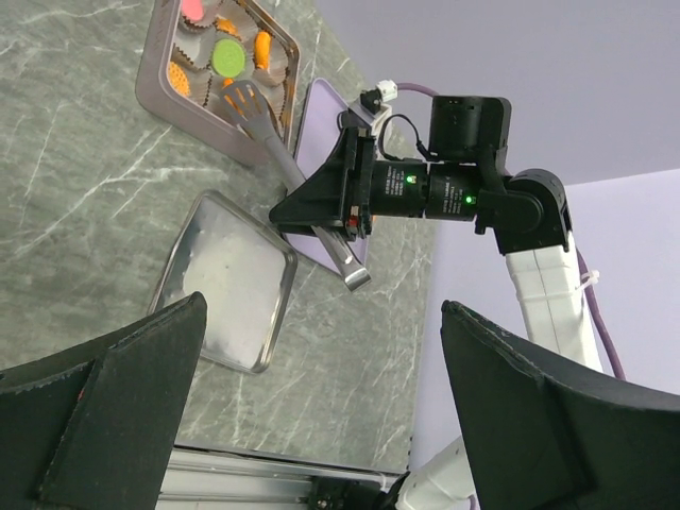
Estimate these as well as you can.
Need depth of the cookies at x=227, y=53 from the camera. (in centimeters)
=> 51.0
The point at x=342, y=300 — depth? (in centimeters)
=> 72.2
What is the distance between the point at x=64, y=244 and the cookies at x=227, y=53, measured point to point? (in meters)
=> 0.299
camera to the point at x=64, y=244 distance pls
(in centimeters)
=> 37.2
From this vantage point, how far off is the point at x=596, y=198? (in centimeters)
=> 96.1
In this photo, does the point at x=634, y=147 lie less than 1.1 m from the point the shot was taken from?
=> Yes.
